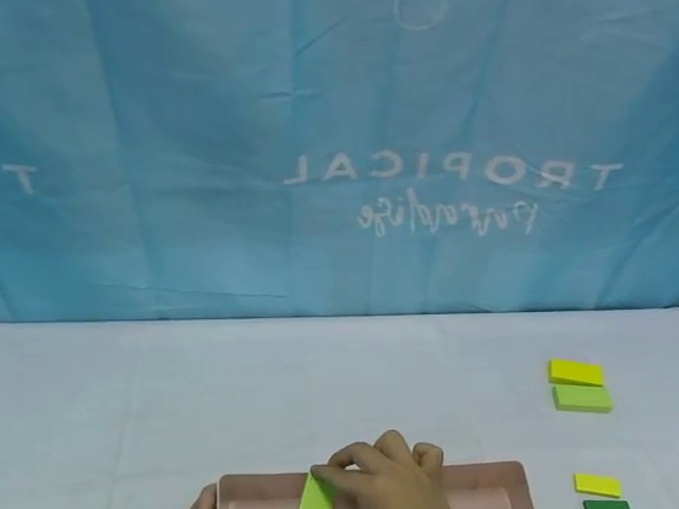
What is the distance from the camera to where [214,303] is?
29.36 inches

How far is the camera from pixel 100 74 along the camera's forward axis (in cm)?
53.8

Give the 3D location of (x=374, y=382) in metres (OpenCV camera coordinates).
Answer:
(0.041, 0.169, 0.678)

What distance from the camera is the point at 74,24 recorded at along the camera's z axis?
1.658 feet

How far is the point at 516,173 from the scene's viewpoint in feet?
2.14

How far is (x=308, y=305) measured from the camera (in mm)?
751

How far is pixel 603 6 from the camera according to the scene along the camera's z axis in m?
0.53

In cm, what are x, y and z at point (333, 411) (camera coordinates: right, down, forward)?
(-0.7, 19.8, 64.5)

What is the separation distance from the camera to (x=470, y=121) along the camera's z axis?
628mm

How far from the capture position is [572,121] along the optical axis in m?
0.60

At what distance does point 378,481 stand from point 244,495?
0.606 feet

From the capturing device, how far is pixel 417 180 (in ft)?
2.21

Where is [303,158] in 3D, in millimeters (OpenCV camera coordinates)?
(-38, -112, 622)

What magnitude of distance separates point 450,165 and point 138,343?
45.2cm
